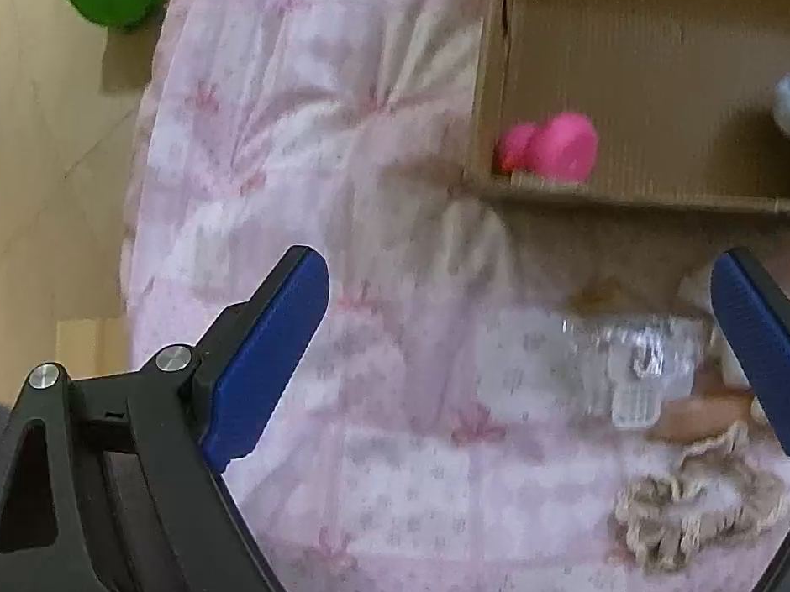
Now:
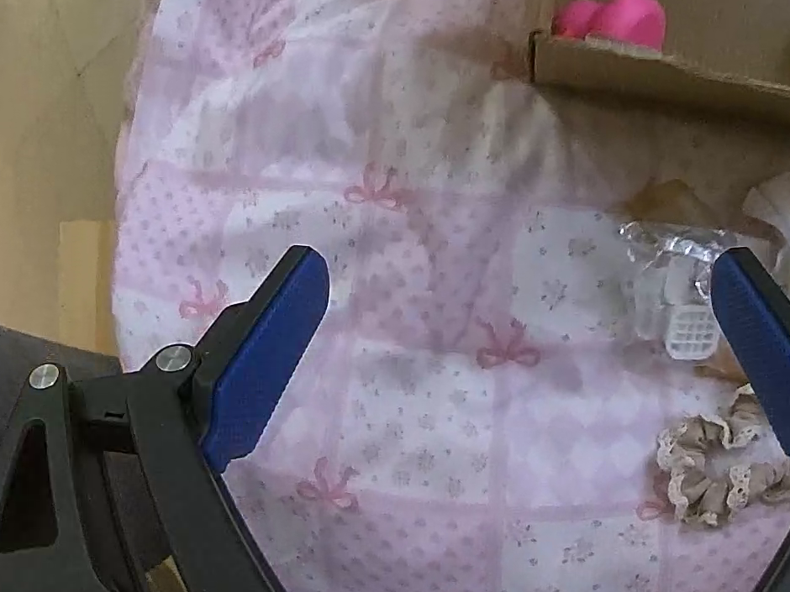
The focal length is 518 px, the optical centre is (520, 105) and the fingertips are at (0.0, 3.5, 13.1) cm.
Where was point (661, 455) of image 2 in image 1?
[619, 510]
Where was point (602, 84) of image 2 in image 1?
[544, 199]
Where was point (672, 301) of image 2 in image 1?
[616, 381]
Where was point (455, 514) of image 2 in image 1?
[443, 568]
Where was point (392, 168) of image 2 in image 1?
[366, 282]
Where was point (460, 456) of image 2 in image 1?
[443, 520]
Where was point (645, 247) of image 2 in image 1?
[586, 337]
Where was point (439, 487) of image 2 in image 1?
[427, 546]
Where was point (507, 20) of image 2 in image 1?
[458, 147]
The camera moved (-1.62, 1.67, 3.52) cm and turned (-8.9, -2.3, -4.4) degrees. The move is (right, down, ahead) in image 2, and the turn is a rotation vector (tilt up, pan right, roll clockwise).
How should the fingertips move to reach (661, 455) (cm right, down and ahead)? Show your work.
Match in image 1: (619, 510)
Lens distortion: too large to triangulate
Estimated depth ~ 16.1 cm
Right of the camera ~ 5.5 cm
Down from the camera ~ 13.5 cm
Offset = (right, down, depth) - fingertips = (5.5, 13.5, 16.1) - (0.0, 3.5, 13.1) = (5.5, 10.0, 3.0) cm
Between the fingers? no
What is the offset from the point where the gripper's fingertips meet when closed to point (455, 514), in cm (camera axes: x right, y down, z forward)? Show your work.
Match in image 1: (443, 568)
Lens distortion: too large to triangulate
Estimated depth ~ 14.5 cm
Right of the camera ~ -2.3 cm
Down from the camera ~ 15.0 cm
Offset = (right, down, depth) - fingertips = (-2.3, 15.0, 14.5) - (0.0, 3.5, 13.1) = (-2.3, 11.5, 1.4) cm
Between the fingers? no
